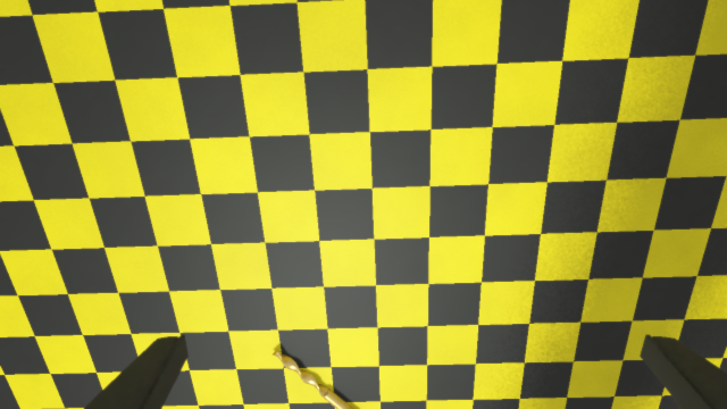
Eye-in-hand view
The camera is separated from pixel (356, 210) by 20.0 cm.
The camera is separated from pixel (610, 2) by 16.5 cm.
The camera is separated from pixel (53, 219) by 20.4 cm.
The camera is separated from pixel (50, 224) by 20.5 cm.
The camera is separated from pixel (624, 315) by 22.0 cm.
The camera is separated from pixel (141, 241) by 20.7 cm.
